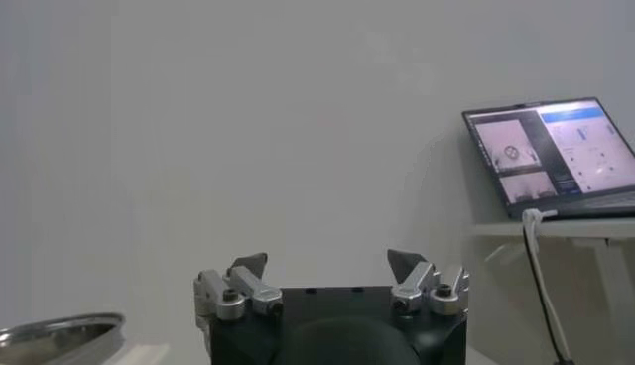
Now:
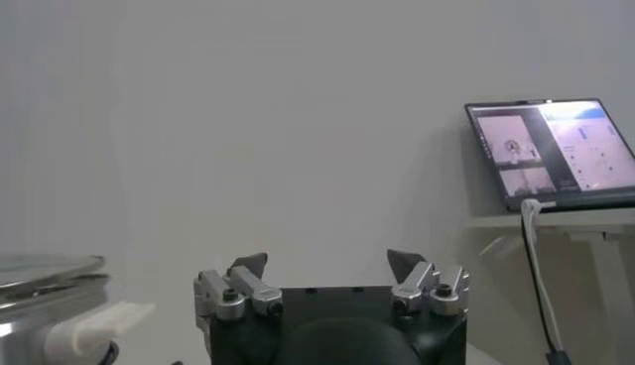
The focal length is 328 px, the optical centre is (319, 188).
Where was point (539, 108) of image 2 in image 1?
[537, 111]
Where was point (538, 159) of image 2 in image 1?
[537, 163]
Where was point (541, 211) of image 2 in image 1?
[542, 220]
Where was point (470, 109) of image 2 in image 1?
[468, 116]
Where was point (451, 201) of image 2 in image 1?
[453, 209]
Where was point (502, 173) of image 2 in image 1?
[502, 179]
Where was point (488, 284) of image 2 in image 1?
[493, 289]
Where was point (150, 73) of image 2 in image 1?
[149, 99]
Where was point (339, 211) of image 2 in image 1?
[343, 225]
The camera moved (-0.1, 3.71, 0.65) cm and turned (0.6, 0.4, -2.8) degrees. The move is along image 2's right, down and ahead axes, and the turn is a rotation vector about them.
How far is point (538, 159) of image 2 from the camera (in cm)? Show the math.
In image 1: (537, 163)
Lens distortion: small
With the camera's turn undone = (537, 163) rotated by (-0.6, -0.4, 2.8) degrees = (534, 177)
Disparity in y = 177 - 159 = 18 px
Pixels from centre = 177 - 188 = -11 px
Depth = (focal length * move down - pixels from centre * move ahead) / disparity = (328 * 3.71 - (-11) * 0.65) / 18 = (1216.88 - (-7.15)) / 18 = 1224.03 / 18 = 68.0 cm
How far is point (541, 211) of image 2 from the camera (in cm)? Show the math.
In image 1: (542, 220)
Lens distortion: small
With the camera's turn undone = (542, 220) rotated by (-0.6, -0.4, 2.8) degrees = (537, 234)
Disparity in y = 234 - 211 = 23 px
Pixels from centre = 234 - 188 = 46 px
Depth = (focal length * move down - pixels from centre * move ahead) / disparity = (328 * 3.71 - 46 * 0.65) / 23 = (1216.88 - 29.9) / 23 = 1186.98 / 23 = 51.6 cm
